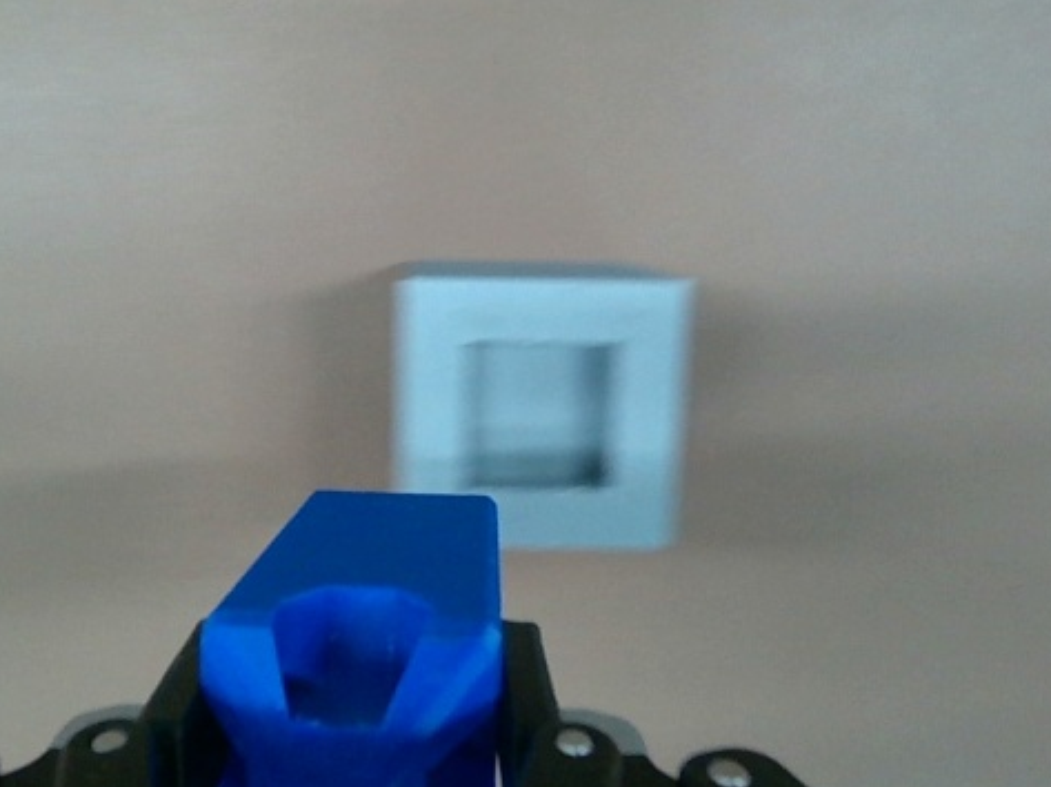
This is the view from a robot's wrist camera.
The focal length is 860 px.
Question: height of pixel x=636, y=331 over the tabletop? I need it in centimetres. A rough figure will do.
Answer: 8 cm

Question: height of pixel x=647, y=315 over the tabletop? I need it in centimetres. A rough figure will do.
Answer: 8 cm

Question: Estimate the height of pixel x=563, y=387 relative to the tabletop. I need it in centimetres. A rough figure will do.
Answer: 7 cm

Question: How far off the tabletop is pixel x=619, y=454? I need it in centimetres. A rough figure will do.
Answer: 8 cm

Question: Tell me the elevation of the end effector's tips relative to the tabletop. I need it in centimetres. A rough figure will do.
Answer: 20 cm

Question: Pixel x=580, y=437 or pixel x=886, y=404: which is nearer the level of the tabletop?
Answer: pixel x=886, y=404

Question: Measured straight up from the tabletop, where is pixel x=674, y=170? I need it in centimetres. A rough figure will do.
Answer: 0 cm

